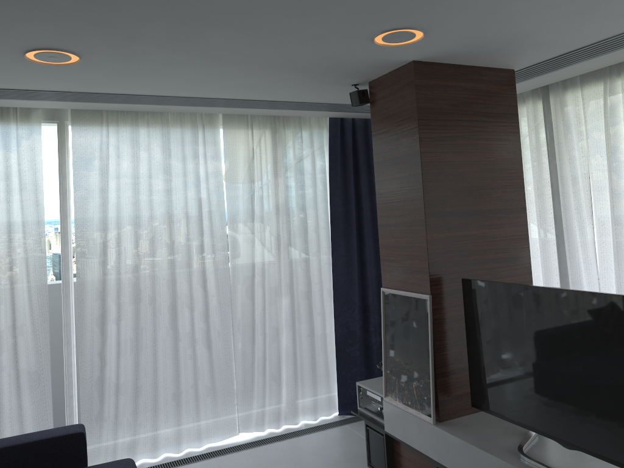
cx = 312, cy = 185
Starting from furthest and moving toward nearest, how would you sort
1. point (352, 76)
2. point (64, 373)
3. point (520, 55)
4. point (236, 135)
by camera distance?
point (236, 135), point (64, 373), point (352, 76), point (520, 55)

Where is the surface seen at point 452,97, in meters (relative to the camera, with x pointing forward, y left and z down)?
(3.22, -0.84, -0.53)

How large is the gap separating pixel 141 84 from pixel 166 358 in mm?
2057

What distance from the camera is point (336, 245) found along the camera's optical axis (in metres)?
4.67

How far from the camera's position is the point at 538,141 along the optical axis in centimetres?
417

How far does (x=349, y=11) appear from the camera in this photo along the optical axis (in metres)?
2.33

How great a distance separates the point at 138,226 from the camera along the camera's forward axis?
3957mm

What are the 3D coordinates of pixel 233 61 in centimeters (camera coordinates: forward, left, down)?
(294, 43, -68)

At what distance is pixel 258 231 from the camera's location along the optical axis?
14.5 ft

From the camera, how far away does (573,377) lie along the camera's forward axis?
238cm

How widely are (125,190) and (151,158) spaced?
305 millimetres

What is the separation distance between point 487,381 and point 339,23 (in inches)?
78.5

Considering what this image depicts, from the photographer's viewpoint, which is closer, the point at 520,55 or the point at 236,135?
the point at 520,55

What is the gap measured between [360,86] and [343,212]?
4.68 ft

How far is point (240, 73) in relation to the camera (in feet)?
10.4

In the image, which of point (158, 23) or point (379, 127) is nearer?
point (158, 23)

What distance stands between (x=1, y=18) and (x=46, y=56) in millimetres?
487

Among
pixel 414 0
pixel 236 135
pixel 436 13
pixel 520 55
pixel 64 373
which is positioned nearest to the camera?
pixel 414 0

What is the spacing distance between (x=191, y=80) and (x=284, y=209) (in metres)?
1.60

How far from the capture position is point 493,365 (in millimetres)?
2808

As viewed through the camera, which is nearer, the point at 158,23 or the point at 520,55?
the point at 158,23

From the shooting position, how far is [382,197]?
344 cm

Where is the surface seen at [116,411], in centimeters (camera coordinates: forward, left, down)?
(381, 138, 160)
